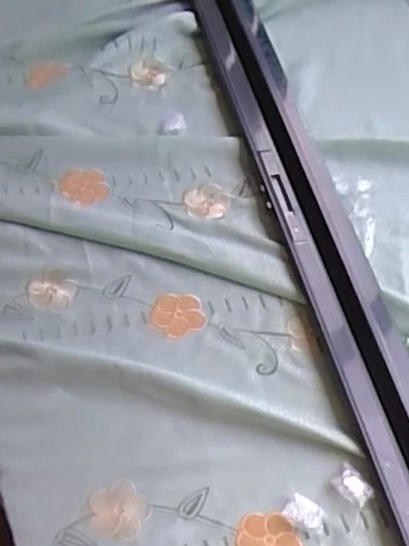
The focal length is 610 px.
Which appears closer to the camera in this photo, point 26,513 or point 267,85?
point 26,513

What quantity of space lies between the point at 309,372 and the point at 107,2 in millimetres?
635

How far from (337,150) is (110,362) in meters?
0.414

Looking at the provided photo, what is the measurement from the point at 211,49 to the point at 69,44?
19.7 cm

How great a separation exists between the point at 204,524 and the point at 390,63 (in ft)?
2.300

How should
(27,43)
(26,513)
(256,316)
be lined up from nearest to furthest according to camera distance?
(26,513)
(256,316)
(27,43)

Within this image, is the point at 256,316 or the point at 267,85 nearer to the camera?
the point at 256,316

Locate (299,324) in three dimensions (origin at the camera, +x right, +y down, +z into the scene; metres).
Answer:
(0.106, 0.064, 0.727)

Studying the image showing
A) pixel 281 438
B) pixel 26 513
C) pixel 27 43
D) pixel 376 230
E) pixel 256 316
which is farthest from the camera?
pixel 27 43

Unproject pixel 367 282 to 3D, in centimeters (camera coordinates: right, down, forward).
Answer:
(18.5, 1.7, 75.1)

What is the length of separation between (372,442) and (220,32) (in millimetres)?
599

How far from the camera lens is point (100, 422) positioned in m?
0.631

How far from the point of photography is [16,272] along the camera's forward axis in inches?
28.24

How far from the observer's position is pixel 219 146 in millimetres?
843

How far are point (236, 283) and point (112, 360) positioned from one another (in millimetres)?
179

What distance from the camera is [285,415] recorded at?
2.145ft

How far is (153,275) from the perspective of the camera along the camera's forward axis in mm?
737

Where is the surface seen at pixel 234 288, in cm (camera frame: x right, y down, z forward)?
(3.3, 2.2, 74.1)

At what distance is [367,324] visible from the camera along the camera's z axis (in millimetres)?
704

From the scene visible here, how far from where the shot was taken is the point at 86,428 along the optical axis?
627 mm

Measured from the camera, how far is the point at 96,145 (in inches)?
32.62

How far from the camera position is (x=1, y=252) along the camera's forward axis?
2.400 feet
